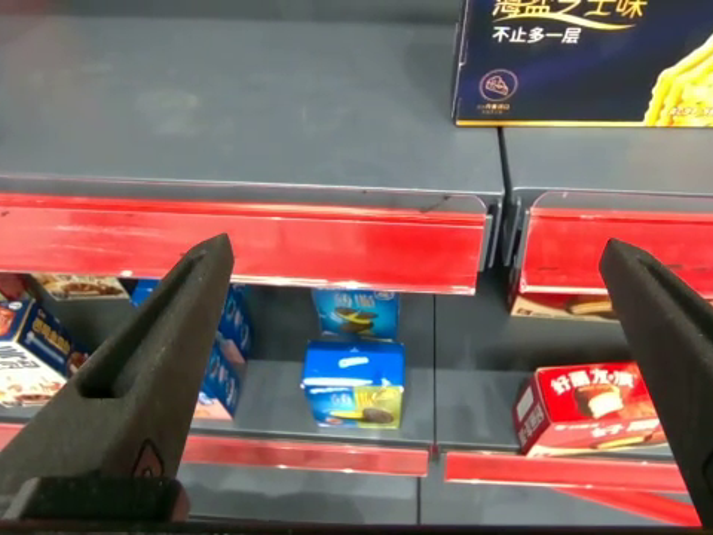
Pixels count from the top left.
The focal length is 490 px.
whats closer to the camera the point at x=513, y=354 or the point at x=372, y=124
point at x=372, y=124
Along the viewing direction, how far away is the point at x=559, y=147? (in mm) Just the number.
220
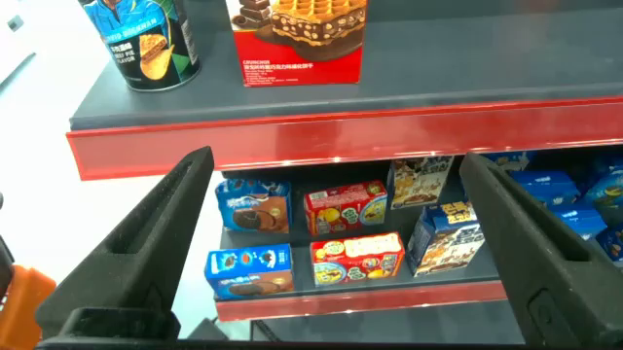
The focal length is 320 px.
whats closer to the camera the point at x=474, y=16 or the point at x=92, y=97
point at x=92, y=97
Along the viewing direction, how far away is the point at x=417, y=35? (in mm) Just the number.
309
